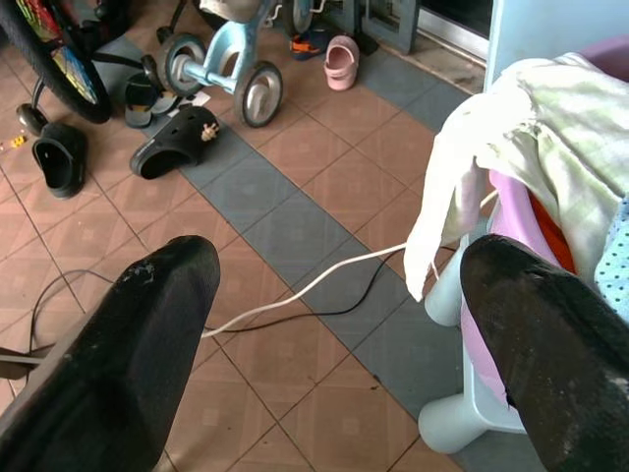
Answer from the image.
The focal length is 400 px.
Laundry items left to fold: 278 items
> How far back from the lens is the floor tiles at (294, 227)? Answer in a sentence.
Its depth is about 96.8 centimetres.
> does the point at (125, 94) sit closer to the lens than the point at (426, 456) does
No
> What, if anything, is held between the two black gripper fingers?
The gripper is not holding anything between its fingers.
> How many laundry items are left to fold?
There are 278 items left to fold.
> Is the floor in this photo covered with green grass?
No, the floor is tiled.
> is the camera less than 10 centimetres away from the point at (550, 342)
Yes
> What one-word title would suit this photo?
Footwear
